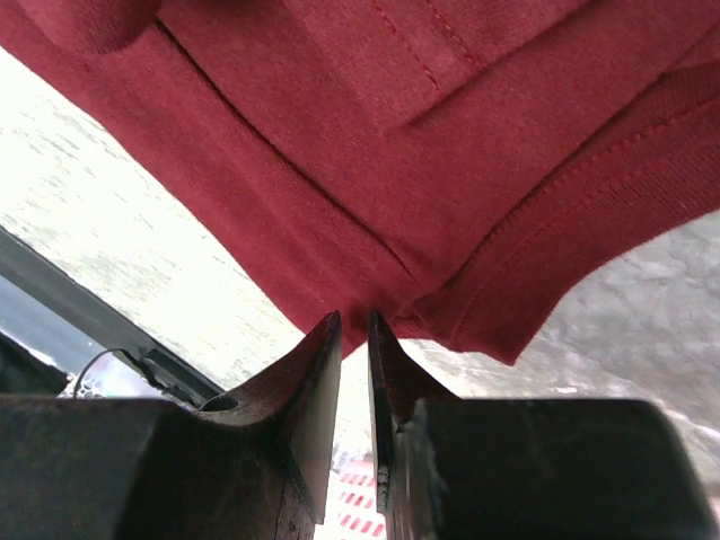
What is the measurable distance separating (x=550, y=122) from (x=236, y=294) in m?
0.17

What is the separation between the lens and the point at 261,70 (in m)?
0.10

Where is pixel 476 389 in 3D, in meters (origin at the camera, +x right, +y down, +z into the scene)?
(0.048, 0.050, 0.182)

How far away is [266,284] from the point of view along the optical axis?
16.7 centimetres

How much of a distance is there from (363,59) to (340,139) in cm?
2.3

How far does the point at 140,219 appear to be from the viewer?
204 mm

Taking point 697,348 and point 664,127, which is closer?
point 664,127

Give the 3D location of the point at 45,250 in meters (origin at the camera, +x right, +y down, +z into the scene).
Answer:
(-0.213, -0.013, 0.301)

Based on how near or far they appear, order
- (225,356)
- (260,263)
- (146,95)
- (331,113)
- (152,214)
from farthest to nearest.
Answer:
(225,356), (152,214), (260,263), (146,95), (331,113)

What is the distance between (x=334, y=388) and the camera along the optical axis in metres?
0.13

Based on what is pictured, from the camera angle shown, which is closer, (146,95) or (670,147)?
(670,147)

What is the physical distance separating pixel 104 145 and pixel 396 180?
12.8cm

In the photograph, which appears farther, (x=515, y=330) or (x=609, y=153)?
(x=515, y=330)

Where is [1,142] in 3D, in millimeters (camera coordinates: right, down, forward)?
(-168, -60, 209)

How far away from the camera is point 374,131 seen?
0.10 meters

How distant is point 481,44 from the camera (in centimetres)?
7.4

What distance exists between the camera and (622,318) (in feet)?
0.39

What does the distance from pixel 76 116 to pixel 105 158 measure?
0.02 meters

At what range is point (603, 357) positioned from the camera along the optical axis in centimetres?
13.4

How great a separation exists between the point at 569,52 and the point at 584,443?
6.6 centimetres

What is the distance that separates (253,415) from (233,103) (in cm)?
7.7

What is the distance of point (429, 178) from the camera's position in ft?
0.34

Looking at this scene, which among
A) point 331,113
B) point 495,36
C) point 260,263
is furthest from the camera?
point 260,263
